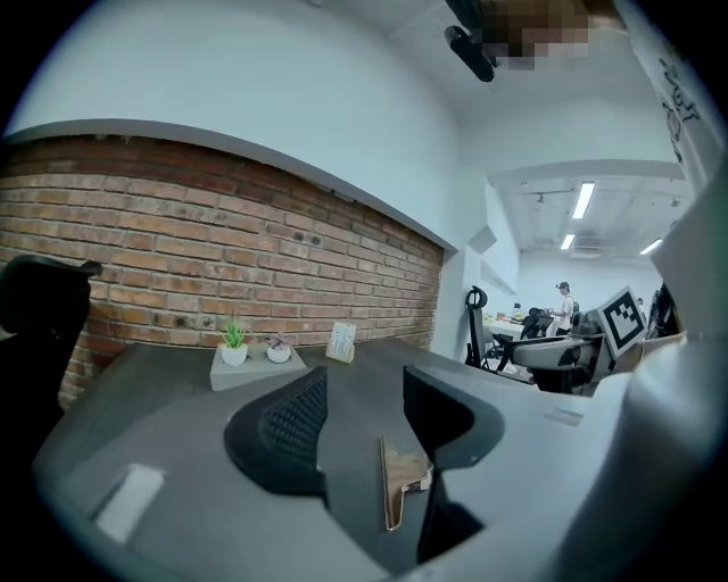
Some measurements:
1. Based on this photo, what's the distance between the spot at x=226, y=213 and the spot at x=322, y=445, in cm?
69
2. i need the depth for the spot at x=329, y=188
[cm]
68
3. closer one? the spot at x=334, y=171 / the spot at x=322, y=445
spot at x=322, y=445
4. how far away is the spot at x=396, y=285 from the camera in this shot
[cm]
99
5. Which is nearer in depth, the spot at x=380, y=217 or the spot at x=226, y=213?
spot at x=226, y=213
6. Say the depth of the spot at x=465, y=222. [cm]
116
